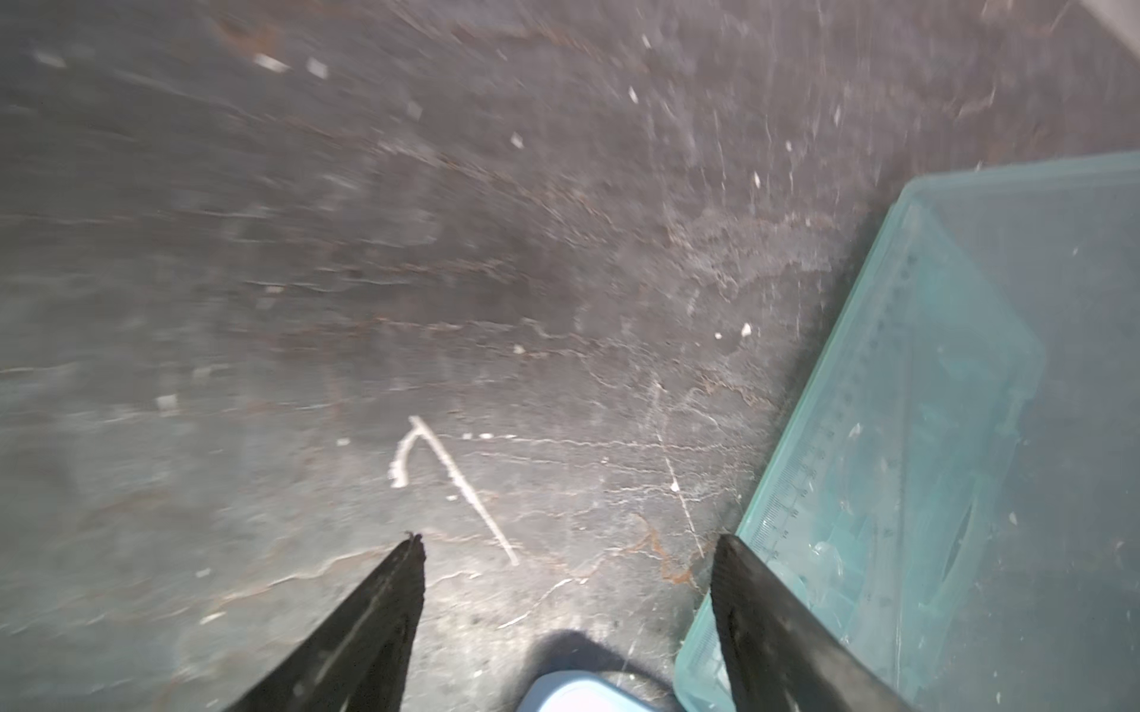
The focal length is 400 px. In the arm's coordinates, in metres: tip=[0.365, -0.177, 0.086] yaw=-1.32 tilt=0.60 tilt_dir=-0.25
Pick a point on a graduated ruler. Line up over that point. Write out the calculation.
Graduated ruler: pixel (803, 493)
Spot straight below the gripper: (514, 484)
Offset right in the picture: about 0.148 m
Offset up in the picture: about -0.017 m
Picture right, in the arm's axes = (cos(yaw), sin(yaw)) = (cos(-1.32), sin(-1.32)) = (0.248, -0.969)
Picture up, in the arm's axes = (-sin(yaw), cos(yaw)) = (0.969, 0.248)
Move = offset right * picture right + offset up * picture up = 0.148 * (0.248, -0.969) + (-0.017) * (0.969, 0.248) = (0.020, -0.148) m
New position = tip + move = (0.365, -0.177) + (0.020, -0.148) = (0.385, -0.325) m
Length of the move = sqrt(0.020^2 + (-0.148)^2) = 0.149 m
Lined up to begin with (within 0.02 m)? 0.149 >= 0.02, so no
